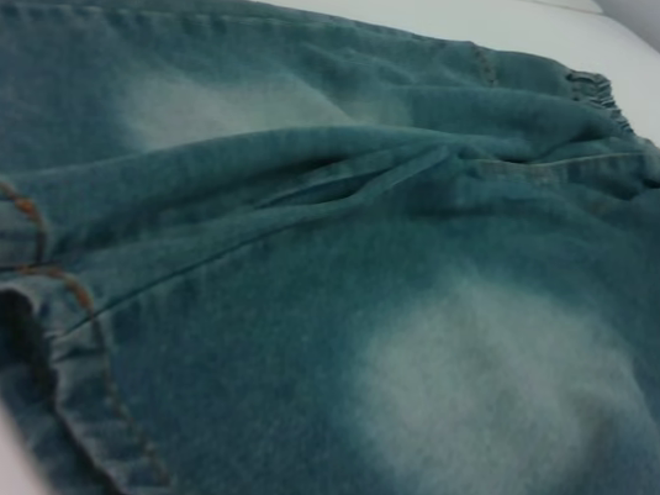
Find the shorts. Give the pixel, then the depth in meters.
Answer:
(371,263), 0.315 meters

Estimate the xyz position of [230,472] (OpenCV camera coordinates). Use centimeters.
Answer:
(-2.8, 6.4, 21.6)

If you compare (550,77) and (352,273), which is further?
(550,77)

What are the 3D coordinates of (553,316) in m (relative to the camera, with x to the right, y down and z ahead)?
(0.103, 0.032, 0.349)

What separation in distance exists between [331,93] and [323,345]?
0.192m

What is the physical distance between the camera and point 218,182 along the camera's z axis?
284mm

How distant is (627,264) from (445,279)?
0.141 metres

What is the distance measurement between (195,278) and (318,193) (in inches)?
3.10

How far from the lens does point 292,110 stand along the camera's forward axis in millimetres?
384

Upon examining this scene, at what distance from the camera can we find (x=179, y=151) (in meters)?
0.272

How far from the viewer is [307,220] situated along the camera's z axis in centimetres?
30.0

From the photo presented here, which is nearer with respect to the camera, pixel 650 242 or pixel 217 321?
pixel 217 321

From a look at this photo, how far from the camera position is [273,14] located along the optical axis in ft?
1.471

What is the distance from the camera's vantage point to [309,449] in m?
0.234

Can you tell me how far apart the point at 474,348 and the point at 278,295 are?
0.087 meters

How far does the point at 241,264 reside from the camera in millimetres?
273

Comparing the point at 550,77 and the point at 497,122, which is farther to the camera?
the point at 550,77

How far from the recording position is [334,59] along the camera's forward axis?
443mm
